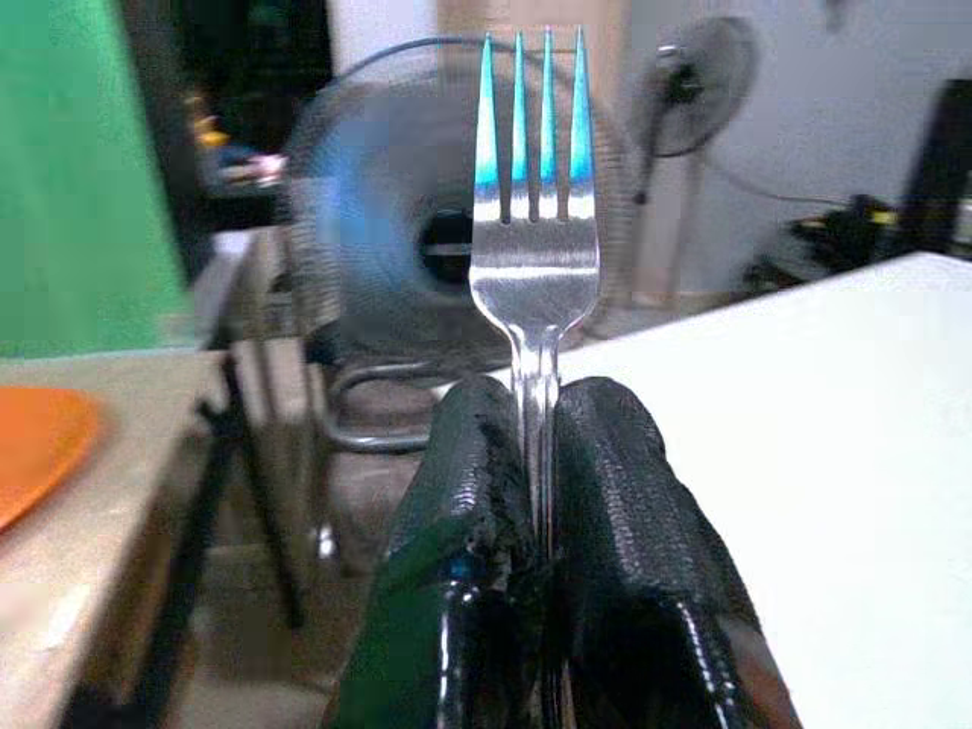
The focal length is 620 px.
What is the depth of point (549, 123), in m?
0.124
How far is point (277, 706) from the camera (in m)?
0.874
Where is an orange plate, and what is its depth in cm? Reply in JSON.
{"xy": [49, 451], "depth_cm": 36.4}
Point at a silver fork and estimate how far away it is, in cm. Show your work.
Pixel: (535, 269)
Opposite edges: (472, 290), (596, 296)
Size in the image = √((596 − 472)² + (296 − 290)²) = 124 px
Physical size ≈ 2.2 cm
Depth = focal length × physical size / size in the image = 620 × 2.2 / 124 = 11.0 cm
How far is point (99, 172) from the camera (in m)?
0.435
